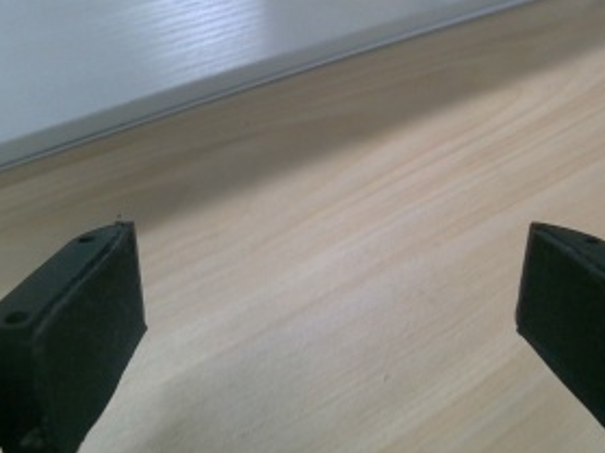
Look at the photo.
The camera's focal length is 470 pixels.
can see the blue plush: no
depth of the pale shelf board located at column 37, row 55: 17.7cm
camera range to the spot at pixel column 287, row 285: 15.6cm
